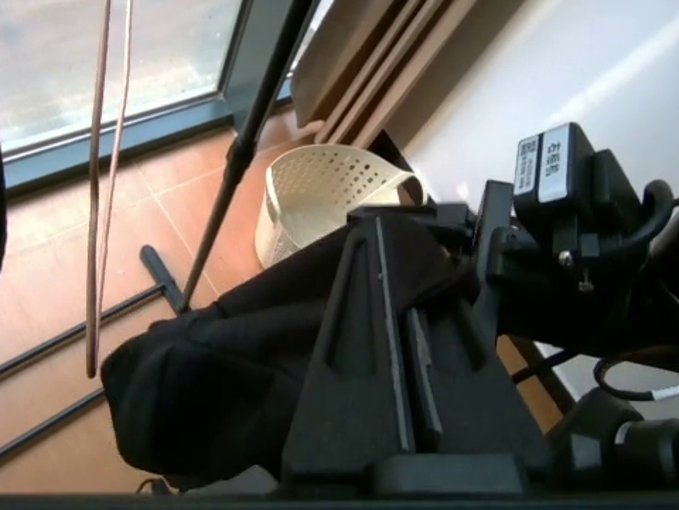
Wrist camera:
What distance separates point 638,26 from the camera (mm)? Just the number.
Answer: 932
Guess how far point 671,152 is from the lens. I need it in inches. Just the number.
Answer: 39.0
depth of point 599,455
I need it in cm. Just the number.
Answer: 48.8
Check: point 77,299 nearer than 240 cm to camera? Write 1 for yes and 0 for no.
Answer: 1
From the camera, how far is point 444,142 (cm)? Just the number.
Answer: 142.2
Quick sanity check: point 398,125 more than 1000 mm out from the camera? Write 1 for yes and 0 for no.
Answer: 1
